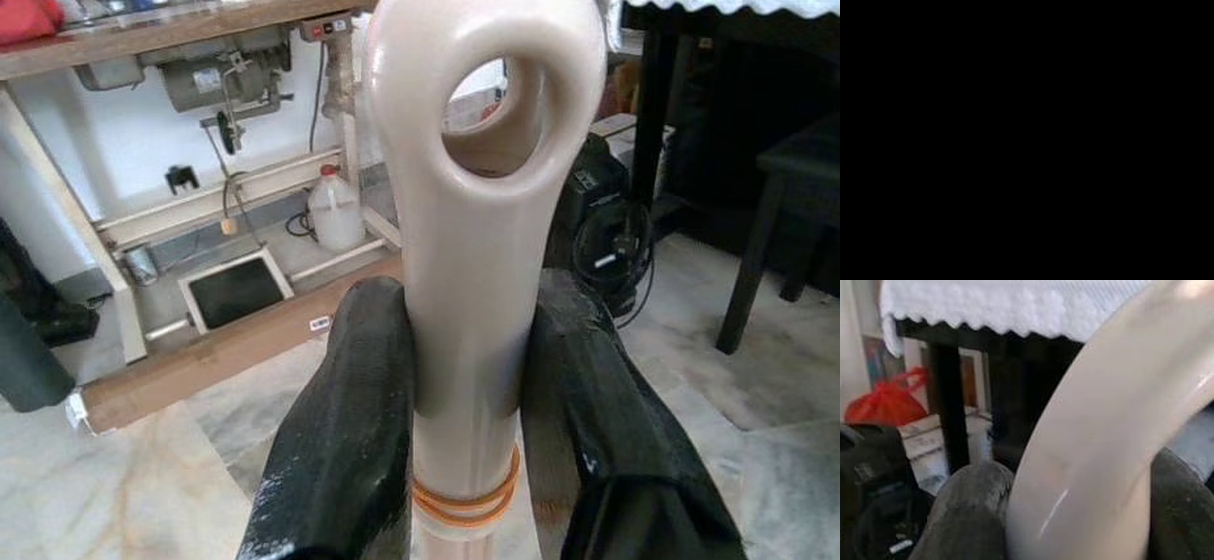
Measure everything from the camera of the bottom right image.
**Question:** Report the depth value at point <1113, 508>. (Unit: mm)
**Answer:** I'd say 60 millimetres.

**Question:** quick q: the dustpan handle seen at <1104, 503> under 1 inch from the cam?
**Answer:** Nope

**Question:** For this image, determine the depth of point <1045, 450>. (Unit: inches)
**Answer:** Maybe 2.6 inches.

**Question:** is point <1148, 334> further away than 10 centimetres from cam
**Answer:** Nope

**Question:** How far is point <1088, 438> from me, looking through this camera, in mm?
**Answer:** Around 61 millimetres.

